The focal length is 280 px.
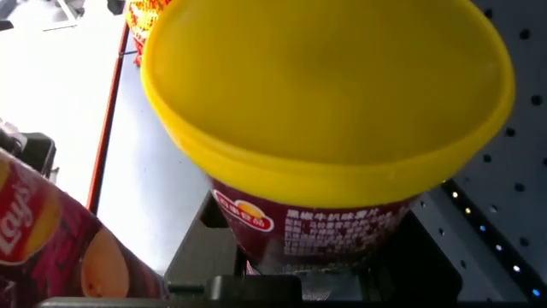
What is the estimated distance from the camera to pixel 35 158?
482mm
